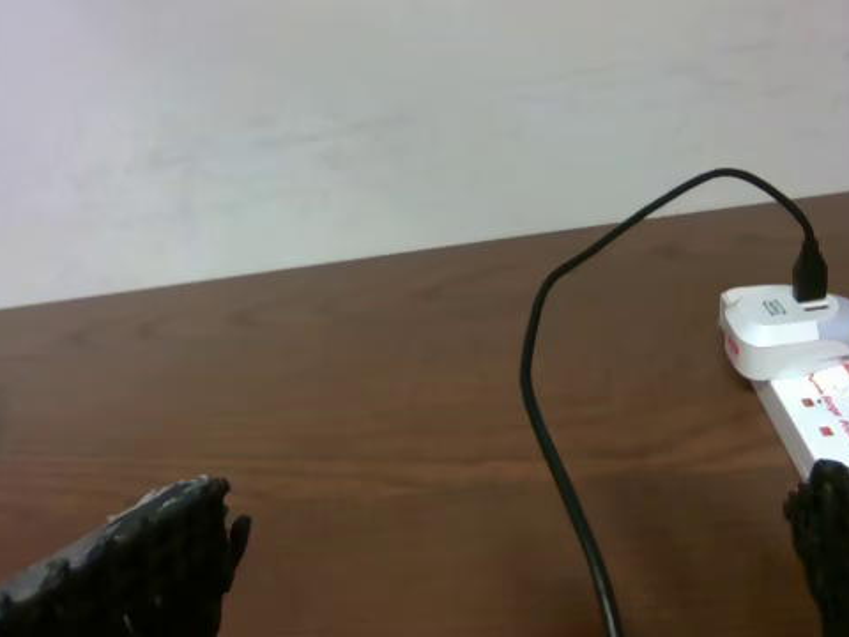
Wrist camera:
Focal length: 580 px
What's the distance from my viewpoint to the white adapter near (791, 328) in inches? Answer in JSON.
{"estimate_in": 12.6}
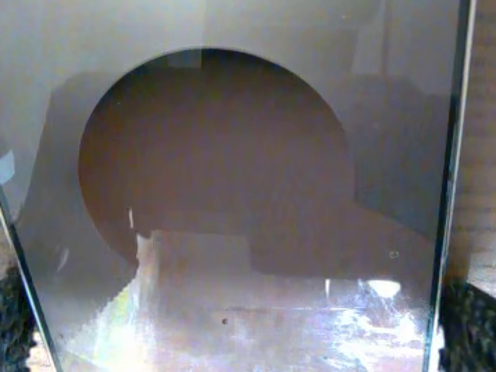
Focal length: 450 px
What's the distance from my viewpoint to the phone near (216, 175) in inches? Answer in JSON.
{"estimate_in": 3.0}
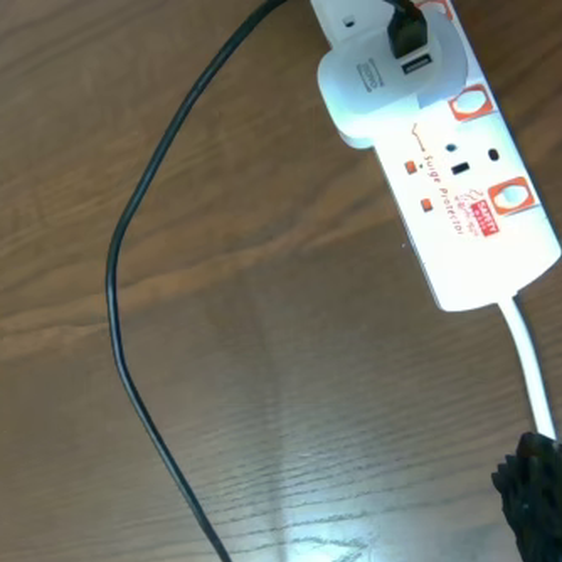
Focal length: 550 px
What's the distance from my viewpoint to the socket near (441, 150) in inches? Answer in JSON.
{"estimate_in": 11.3}
